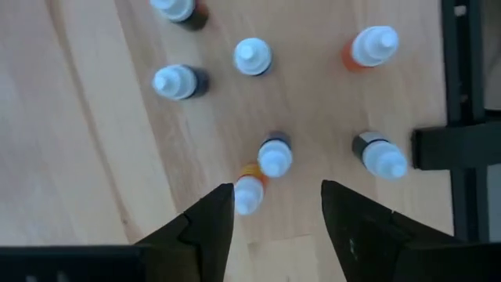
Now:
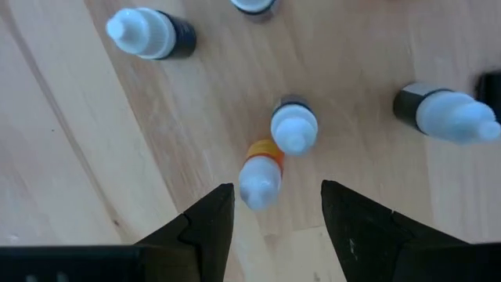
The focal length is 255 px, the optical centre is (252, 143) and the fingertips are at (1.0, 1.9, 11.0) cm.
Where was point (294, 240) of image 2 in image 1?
[271, 249]
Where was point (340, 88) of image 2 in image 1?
[314, 129]
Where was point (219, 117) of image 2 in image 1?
[220, 143]
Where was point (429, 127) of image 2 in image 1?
[369, 165]
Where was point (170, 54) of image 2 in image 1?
[190, 96]
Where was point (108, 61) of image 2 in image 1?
[139, 95]
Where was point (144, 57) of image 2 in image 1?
[173, 98]
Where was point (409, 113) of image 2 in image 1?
[360, 153]
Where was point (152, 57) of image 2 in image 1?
[178, 98]
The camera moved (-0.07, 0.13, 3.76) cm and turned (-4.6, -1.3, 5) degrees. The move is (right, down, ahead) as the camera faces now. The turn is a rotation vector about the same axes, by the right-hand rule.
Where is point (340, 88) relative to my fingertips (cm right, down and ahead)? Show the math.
Match in image 1: (314, 129)
Lens distortion: small
Without the rotation = (314, 129) rotated by (4.6, 1.3, -5) degrees = (318, 103)
Disparity in x = 318 − 340 = -22 px
Pixels from centre = 318 − 252 = 66 px
Depth = (focal length × move right − pixels from centre × move ahead) ÷ disparity = (255 × (-0.07) − 66 × 3.76) ÷ (-22) = (-17.85 − 248.16) ÷ (-22) = -266.01 ÷ (-22) = 12.1 cm
Right of the camera = (x − centre x) × depth ÷ focal length = (340 − 252) × 12.1 ÷ 255 = 4.2 cm
Down from the camera = (y − centre y) × depth ÷ focal length = (88 − 143) × 12.1 ÷ 255 = -2.6 cm
Offset = (right, down, depth) − fingertips = (4.2, -2.6, 12.1) − (1.0, 1.9, 11.0) = (3.2, -4.5, 1.1) cm
If I closed now, would that point be between the fingertips? no
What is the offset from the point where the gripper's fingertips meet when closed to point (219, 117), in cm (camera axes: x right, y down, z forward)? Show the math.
Match in image 1: (220, 143)
Lens distortion: small
Without the rotation = (220, 143) rotated by (4.6, 1.3, -5) degrees = (225, 125)
Disparity in y = 125 − 117 = 8 px, too small to triangulate
Depth ≈ 13.0 cm
Right of the camera = (x − centre x) × depth ÷ focal length = (219 − 252) × 13.0 ÷ 255 = -1.7 cm
Down from the camera = (y − centre y) × depth ÷ focal length = (117 − 143) × 13.0 ÷ 255 = -1.3 cm
Offset = (right, down, depth) − fingertips = (-1.7, -1.3, 13.0) − (1.0, 1.9, 11.0) = (-2.7, -3.2, 2.0) cm
If I closed now, would that point be between the fingertips? no
